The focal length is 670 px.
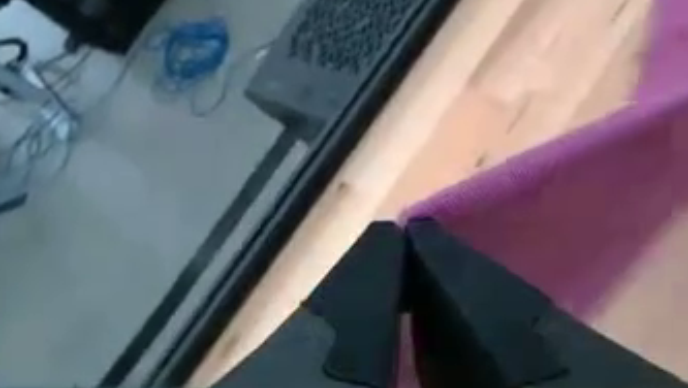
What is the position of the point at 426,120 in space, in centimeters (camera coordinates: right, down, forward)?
(5.9, -5.3, 47.6)

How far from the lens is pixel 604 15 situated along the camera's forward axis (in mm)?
427

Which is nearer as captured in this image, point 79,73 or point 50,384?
point 50,384

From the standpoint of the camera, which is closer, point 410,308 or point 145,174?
point 410,308

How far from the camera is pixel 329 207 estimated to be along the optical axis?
494 mm

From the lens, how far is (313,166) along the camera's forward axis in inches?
19.86

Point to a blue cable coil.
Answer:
[191, 54]

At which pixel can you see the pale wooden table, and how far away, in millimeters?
[548, 65], 435 millimeters

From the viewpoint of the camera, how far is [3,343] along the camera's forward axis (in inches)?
81.81

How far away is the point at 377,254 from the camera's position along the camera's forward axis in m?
0.09

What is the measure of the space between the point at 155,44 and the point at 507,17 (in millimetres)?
2103

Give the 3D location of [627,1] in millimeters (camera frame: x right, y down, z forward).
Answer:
(183, -125, 421)

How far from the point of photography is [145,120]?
7.161 ft

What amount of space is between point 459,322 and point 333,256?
0.40 metres

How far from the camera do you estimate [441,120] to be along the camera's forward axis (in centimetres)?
46.8

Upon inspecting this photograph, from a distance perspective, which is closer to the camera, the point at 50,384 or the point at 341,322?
the point at 341,322

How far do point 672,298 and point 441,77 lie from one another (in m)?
0.23

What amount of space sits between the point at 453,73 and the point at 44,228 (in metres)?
2.09

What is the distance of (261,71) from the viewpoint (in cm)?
88.0
